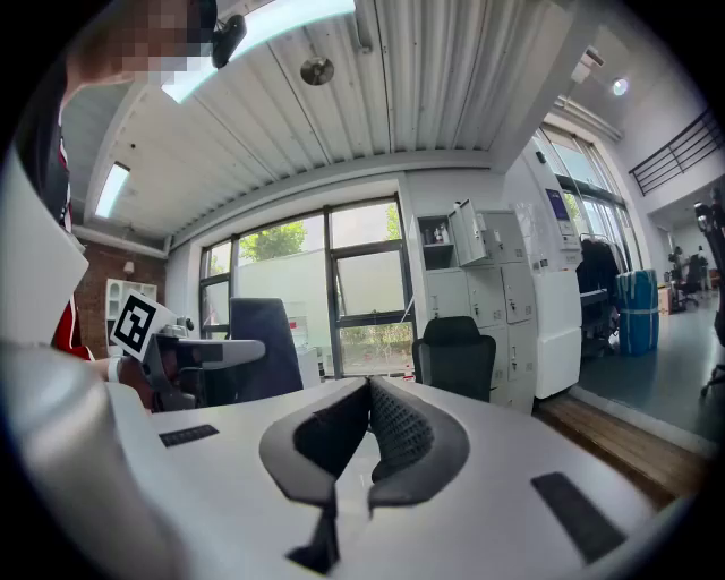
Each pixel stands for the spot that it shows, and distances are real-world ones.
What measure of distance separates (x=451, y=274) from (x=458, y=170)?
4.954 feet

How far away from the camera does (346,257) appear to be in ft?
6.843

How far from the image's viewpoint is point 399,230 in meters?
2.002

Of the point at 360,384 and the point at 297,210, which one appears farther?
the point at 297,210

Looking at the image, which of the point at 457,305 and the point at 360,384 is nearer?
the point at 360,384

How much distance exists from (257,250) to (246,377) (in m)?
2.733

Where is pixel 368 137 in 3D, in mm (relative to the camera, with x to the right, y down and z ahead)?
(50, -1660, 1453)

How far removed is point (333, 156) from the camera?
5.515 ft

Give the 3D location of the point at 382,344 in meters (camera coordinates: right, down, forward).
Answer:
(0.213, 0.599, 1.944)

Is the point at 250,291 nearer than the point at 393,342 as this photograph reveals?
No

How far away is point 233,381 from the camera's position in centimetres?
17.5

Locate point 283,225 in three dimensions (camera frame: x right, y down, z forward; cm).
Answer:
(-117.6, -99.3, 228.6)

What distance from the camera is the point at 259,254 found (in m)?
2.336

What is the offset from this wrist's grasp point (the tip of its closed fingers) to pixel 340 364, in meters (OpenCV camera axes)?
(-0.278, 0.802, 1.872)

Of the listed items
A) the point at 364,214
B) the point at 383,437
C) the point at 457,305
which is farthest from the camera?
the point at 364,214

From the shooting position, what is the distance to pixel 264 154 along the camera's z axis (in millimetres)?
1449

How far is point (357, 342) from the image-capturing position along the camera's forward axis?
1.998 meters

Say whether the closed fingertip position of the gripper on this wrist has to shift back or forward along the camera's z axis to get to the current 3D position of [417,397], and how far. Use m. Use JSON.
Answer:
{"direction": "back", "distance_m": 0.030}

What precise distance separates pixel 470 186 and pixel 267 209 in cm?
256.0

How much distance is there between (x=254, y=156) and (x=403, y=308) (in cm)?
246.1

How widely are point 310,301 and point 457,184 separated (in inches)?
88.85

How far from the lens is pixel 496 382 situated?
40.23 inches

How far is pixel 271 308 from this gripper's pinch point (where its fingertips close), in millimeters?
170

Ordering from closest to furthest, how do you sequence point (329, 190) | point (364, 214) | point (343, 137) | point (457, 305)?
point (457, 305)
point (343, 137)
point (329, 190)
point (364, 214)

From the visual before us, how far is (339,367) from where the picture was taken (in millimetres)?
1955

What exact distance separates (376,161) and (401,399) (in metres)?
2.251

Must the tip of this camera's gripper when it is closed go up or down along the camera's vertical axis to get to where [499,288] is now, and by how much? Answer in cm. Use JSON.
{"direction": "up", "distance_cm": 9.2}
